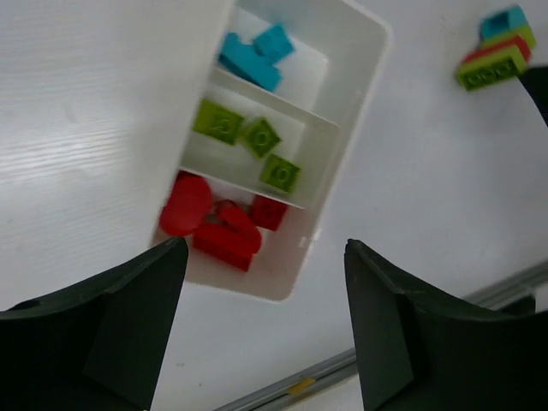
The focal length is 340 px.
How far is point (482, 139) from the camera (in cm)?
47.6
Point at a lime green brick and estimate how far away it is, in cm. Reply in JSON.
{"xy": [280, 173], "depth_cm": 35.9}
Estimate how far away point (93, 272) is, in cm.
33.8
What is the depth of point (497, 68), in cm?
39.0
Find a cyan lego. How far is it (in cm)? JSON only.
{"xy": [272, 44], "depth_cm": 32.4}
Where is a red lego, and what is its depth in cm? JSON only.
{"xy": [267, 213], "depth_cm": 36.2}
